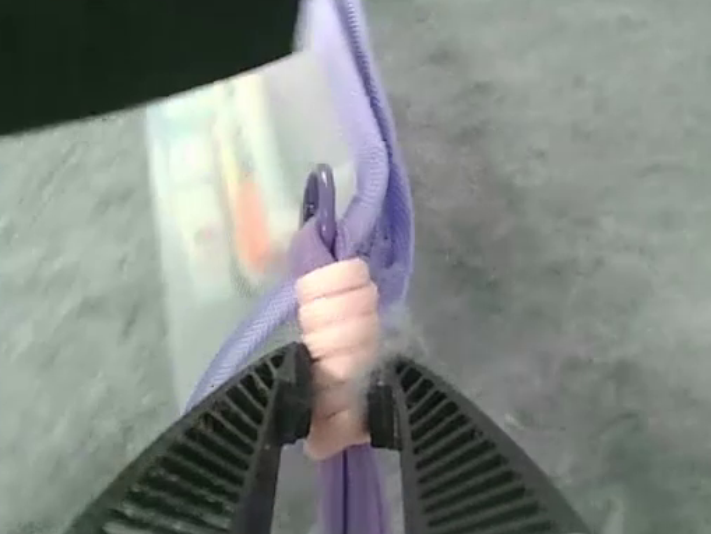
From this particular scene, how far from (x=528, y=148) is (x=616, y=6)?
10.2cm

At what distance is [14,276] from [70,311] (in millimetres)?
39

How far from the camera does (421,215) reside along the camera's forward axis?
27.9 cm

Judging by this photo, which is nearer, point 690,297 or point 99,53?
point 99,53

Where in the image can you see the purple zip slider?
[321, 197]

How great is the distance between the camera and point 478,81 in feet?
1.017

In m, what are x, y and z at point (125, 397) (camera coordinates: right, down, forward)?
(-0.094, 0.053, 0.264)

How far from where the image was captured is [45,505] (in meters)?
0.248

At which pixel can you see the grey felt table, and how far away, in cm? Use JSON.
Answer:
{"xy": [622, 227], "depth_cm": 25.8}

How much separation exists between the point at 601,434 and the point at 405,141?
0.511 feet

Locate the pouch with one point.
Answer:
(377, 155)

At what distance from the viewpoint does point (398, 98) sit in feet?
1.029

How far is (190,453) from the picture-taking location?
98 millimetres

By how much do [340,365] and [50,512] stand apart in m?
0.181

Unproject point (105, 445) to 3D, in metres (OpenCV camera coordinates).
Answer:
(-0.098, 0.070, 0.255)

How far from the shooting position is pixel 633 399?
226 millimetres

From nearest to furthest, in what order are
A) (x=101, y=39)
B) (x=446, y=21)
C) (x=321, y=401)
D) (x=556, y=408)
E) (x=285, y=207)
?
(x=321, y=401) → (x=101, y=39) → (x=556, y=408) → (x=285, y=207) → (x=446, y=21)

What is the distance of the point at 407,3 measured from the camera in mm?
345

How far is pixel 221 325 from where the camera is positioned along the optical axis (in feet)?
0.885

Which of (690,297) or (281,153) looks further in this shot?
(281,153)
